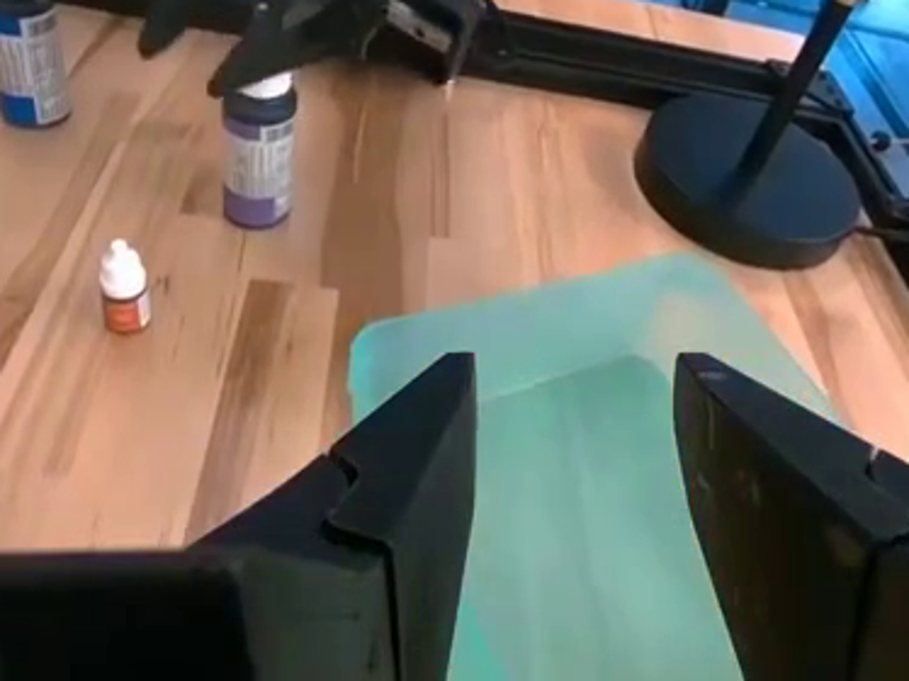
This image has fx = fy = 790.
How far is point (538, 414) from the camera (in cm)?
37.3
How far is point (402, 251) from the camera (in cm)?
42.9
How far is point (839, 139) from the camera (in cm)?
60.6
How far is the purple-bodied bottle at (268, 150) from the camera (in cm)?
37.7
